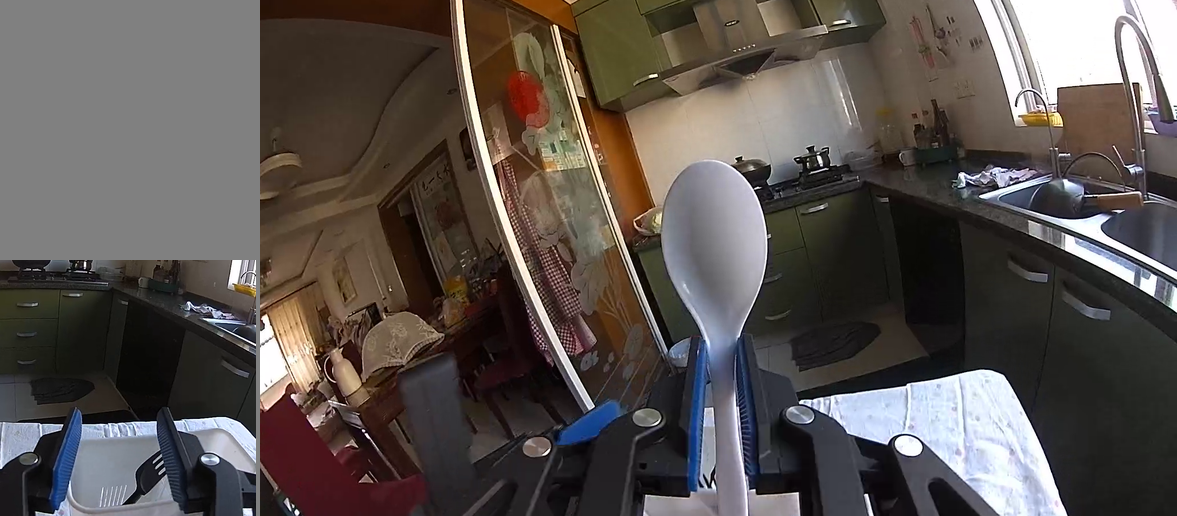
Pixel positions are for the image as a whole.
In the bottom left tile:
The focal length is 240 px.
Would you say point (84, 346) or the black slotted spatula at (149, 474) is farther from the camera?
point (84, 346)

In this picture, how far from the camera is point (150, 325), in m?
1.277 m

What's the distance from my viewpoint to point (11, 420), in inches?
55.3 in

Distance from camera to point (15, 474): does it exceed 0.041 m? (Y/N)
Y

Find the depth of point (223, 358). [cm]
82.6 cm

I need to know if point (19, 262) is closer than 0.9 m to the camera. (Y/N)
N

